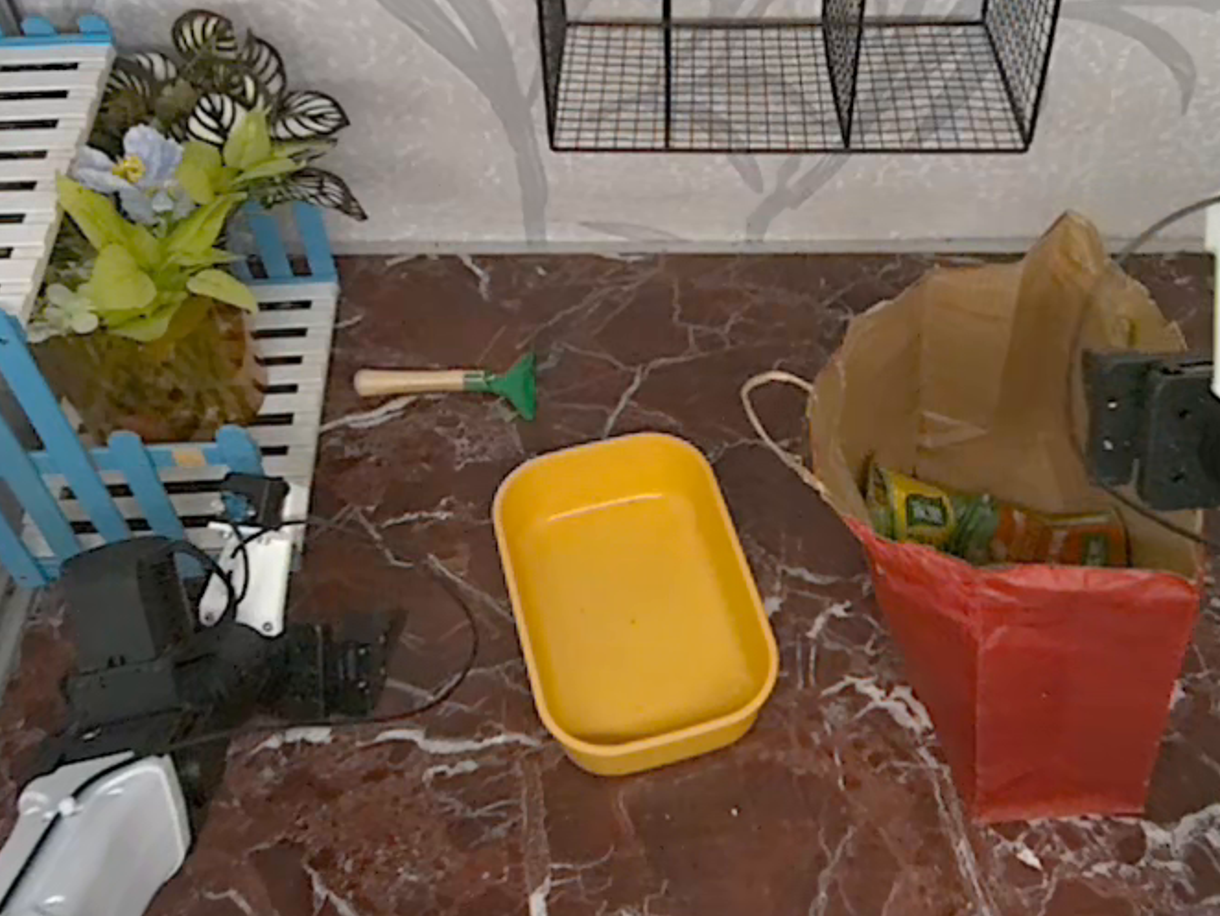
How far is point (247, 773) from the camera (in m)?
0.93
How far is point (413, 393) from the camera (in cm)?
113.8
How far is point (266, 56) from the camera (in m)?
1.00
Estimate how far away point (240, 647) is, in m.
0.78
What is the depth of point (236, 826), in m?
0.90
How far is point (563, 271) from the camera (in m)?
1.23
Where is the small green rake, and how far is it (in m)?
(522, 386), 1.161 m
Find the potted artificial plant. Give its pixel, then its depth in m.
(159, 327), 0.923 m
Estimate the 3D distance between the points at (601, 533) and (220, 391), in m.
0.33
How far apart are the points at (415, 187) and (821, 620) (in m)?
0.54
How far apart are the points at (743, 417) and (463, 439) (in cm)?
31.7
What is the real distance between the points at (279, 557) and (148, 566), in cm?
10.9
